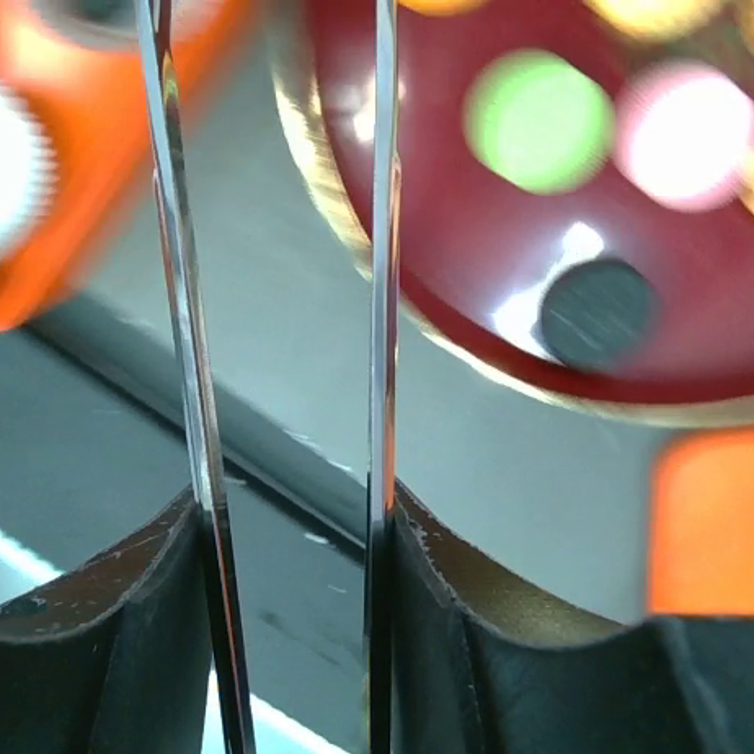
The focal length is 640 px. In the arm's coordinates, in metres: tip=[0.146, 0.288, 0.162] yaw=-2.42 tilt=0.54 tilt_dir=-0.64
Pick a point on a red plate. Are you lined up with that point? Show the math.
Red plate: pixel (748, 301)
Where the gripper would land: (346, 328)
Error right in the picture ≈ 0.167 m
Error up in the picture ≈ 0.020 m
Picture right, in the arm's axes = (cos(yaw), sin(yaw)) = (cos(-2.42), sin(-2.42)) = (-0.751, -0.661)
Picture up, in the arm's axes = (-sin(yaw), cos(yaw)) = (0.661, -0.751)
Move = error right * picture right + error up * picture up = 0.167 * (-0.751, -0.661) + 0.020 * (0.661, -0.751) = (-0.112, -0.125) m
New position = tip + move = (0.146, 0.288) + (-0.112, -0.125) = (0.034, 0.163) m
Distance to move = sqrt((-0.112)^2 + (-0.125)^2) = 0.168 m
Lined up (within 0.02 m)? 0.168 >= 0.02, so no
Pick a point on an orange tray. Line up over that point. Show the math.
Orange tray: pixel (84, 93)
Where the gripper would land: (346, 328)
Error right in the picture ≈ -0.112 m
Error up in the picture ≈ 0.098 m
Picture right, in the arm's axes = (cos(yaw), sin(yaw)) = (cos(-2.42), sin(-2.42)) = (-0.751, -0.661)
Picture up, in the arm's axes = (-sin(yaw), cos(yaw)) = (0.661, -0.751)
Move = error right * picture right + error up * picture up = -0.112 * (-0.751, -0.661) + 0.098 * (0.661, -0.751) = (0.149, 0.000) m
New position = tip + move = (0.146, 0.288) + (0.149, 0.000) = (0.295, 0.288) m
Distance to move = sqrt(0.149^2 + 0.000^2) = 0.149 m
Lined up before the move (within 0.02 m)? 0.149 >= 0.02, so no
